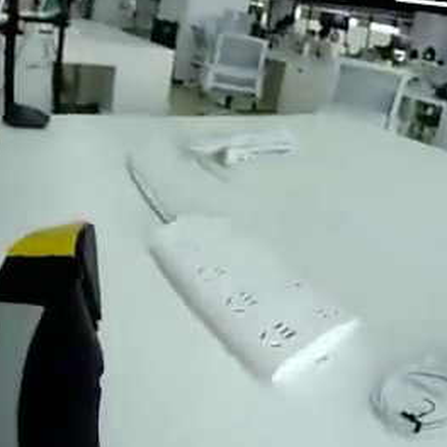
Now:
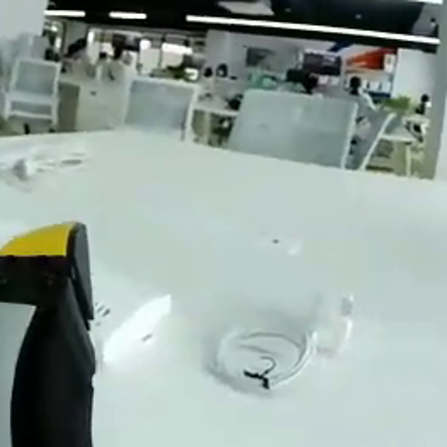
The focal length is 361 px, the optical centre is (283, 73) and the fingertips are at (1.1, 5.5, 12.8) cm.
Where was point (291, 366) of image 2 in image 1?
out of view
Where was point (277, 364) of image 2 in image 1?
[436, 409]
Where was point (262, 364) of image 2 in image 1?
[421, 406]
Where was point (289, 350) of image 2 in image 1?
out of view
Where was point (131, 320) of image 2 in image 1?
[313, 345]
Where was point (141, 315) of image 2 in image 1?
[327, 337]
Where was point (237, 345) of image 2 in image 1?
[404, 382]
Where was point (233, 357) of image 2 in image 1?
[396, 395]
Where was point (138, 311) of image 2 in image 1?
[326, 334]
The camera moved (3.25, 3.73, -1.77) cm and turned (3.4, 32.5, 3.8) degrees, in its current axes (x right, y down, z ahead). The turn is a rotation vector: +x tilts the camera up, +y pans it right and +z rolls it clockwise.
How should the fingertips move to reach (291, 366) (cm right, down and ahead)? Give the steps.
In image 1: out of view, so can't triangulate
Estimated depth ≈ 19.3 cm
Right of the camera ≈ 0.5 cm
Down from the camera ≈ 20.8 cm
From the fingertips = (right, down, depth) − fingertips = (0.5, 20.8, 19.3) − (1.1, 5.5, 12.8) = (-0.6, 15.3, 6.5) cm
Between the fingers? no
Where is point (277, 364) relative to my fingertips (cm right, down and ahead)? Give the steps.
In image 1: (436, 409)
Lens distortion: too large to triangulate
Estimated depth ≈ 19.6 cm
Right of the camera ≈ -0.4 cm
Down from the camera ≈ 20.9 cm
From the fingertips = (right, down, depth) − fingertips = (-0.4, 20.9, 19.6) − (1.1, 5.5, 12.8) = (-1.5, 15.4, 6.8) cm
Between the fingers? no
